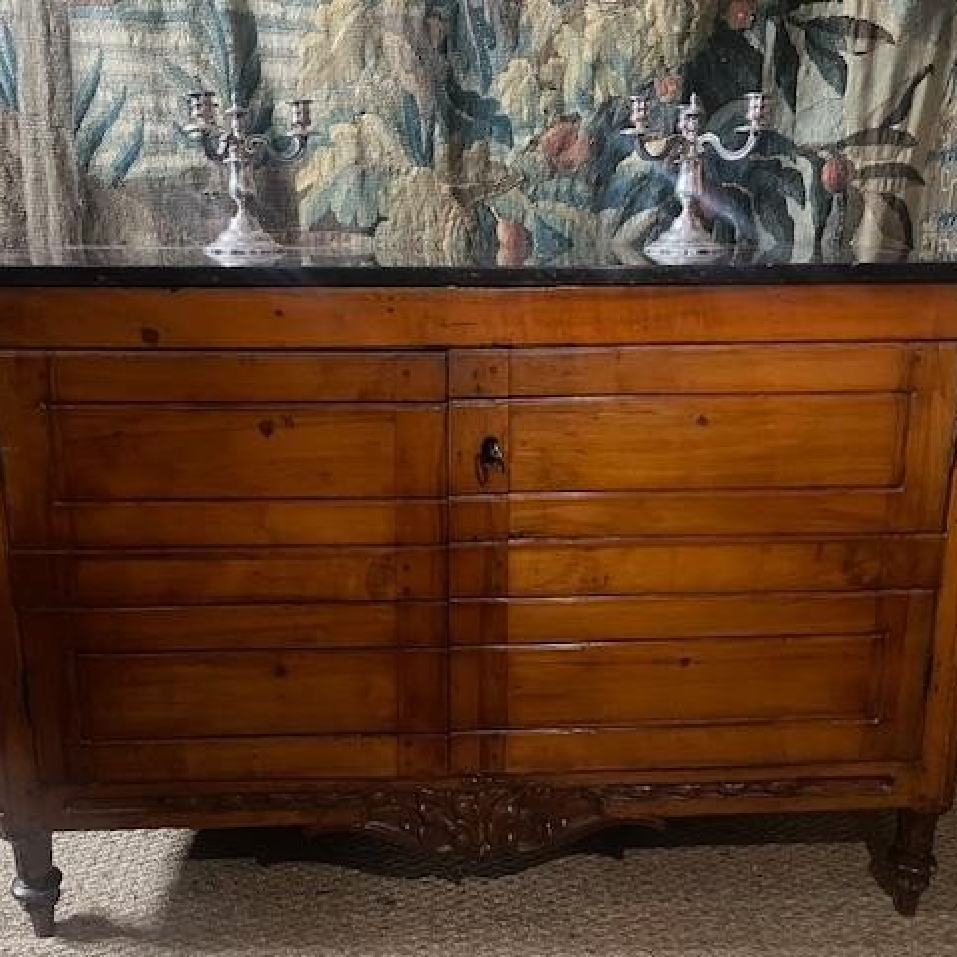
Measure the width of the turned wooden foot @ <912, 860> from the image.
[A] 0.3 feet
[B] 0.5 feet
[C] 0.2 feet

C

Estimate the distance that separates the black marble top @ <433, 276> and the wooden buffet @ <471, 545>.
[A] 0.7 feet
[B] 1.2 feet

B

What distance separates the wooden buffet @ <471, 545> from the camera?
[A] 3.7 feet
[B] 7.0 feet
[C] 25.8 feet
[D] 13.5 feet

B

The black marble top @ <433, 276> or the silver candelabra @ <690, 172>, farther from camera?
[A] the silver candelabra
[B] the black marble top

A

